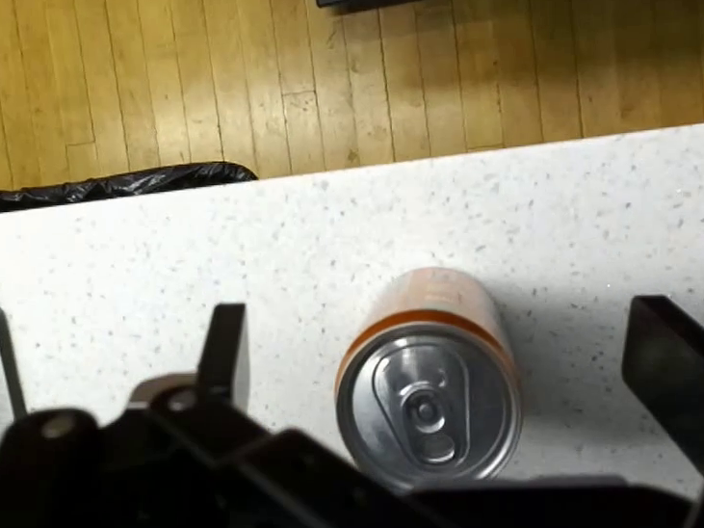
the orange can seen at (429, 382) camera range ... 20.7 centimeters
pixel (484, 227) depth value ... 29.9 centimeters
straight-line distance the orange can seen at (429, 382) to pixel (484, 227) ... 10.9 centimeters
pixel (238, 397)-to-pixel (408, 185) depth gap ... 16.7 centimeters
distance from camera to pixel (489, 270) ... 30.1 centimeters
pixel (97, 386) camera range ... 32.7 centimeters
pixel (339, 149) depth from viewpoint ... 115.8 centimeters
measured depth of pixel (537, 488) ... 10.0 centimeters
